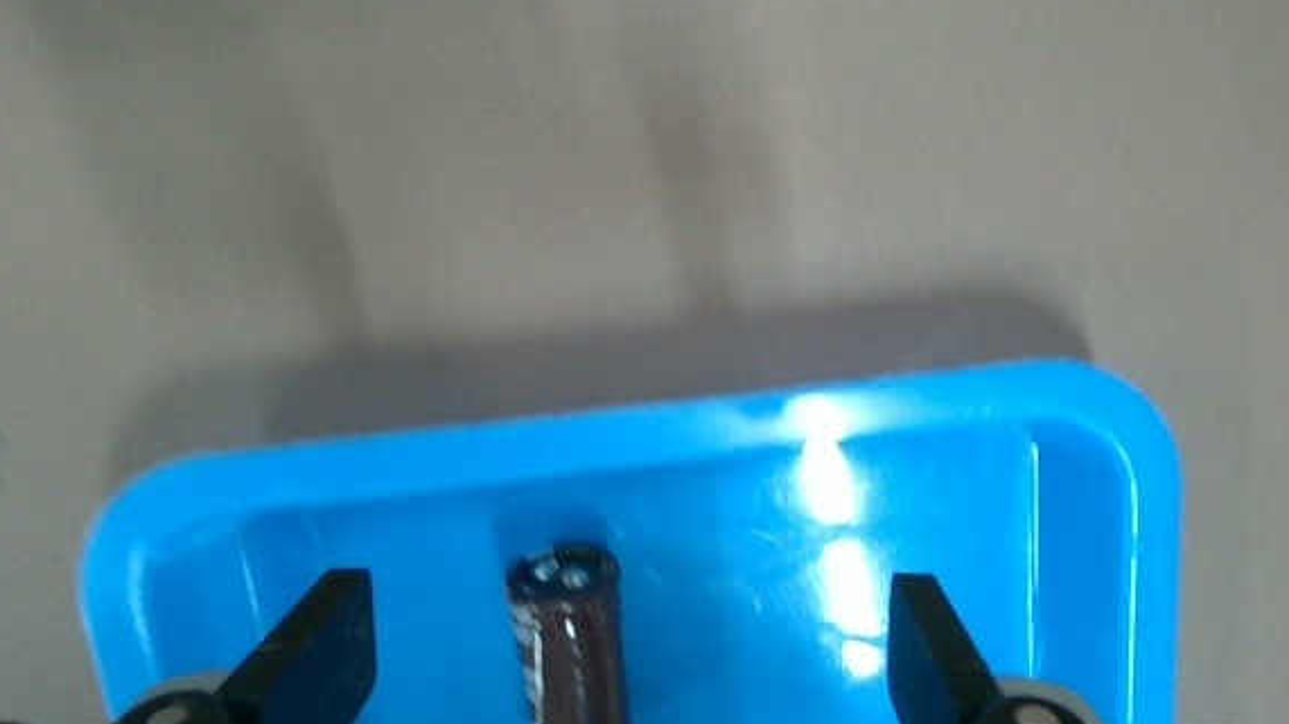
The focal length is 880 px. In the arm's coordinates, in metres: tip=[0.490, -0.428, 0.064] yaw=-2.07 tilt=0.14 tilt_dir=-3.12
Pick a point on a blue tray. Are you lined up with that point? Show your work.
Blue tray: at (761, 517)
Going straight down, the gripper lands at: (628, 467)
Error right in the picture ≈ 0.036 m
Error up in the picture ≈ -0.016 m
Picture right, in the arm's axes = (cos(yaw), sin(yaw)) = (cos(-2.07), sin(-2.07)) = (-0.479, -0.878)
Picture up, in the arm's axes = (-sin(yaw), cos(yaw)) = (0.878, -0.479)
Move = error right × picture right + error up × picture up = 0.036 × (-0.479, -0.878) + (-0.016) × (0.878, -0.479) = (-0.031, -0.024) m
Target = tip + move = (0.490, -0.428) + (-0.031, -0.024) = (0.459, -0.452) m
Length of the move = √((-0.031)² + (-0.024)²) = 0.039 m
Lined up (within 0.02 m)? 0.039 ≥ 0.02, so no
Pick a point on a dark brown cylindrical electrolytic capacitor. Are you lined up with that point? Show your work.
Dark brown cylindrical electrolytic capacitor: at (560, 589)
Going straight down, the gripper lands at: (628, 467)
Error right in the picture ≈ -0.018 m
Error up in the picture ≈ -0.022 m
Picture right, in the arm's axes = (cos(yaw), sin(yaw)) = (cos(-2.07), sin(-2.07)) = (-0.479, -0.878)
Picture up, in the arm's axes = (-sin(yaw), cos(yaw)) = (0.878, -0.479)
Move = error right × picture right + error up × picture up = -0.018 × (-0.479, -0.878) + (-0.022) × (0.878, -0.479) = (-0.011, 0.026) m
Target = tip + move = (0.490, -0.428) + (-0.011, 0.026) = (0.479, -0.402) m
Length of the move = √((-0.011)² + 0.026²) = 0.028 m
Lined up (within 0.02 m)? 0.028 ≥ 0.02, so no
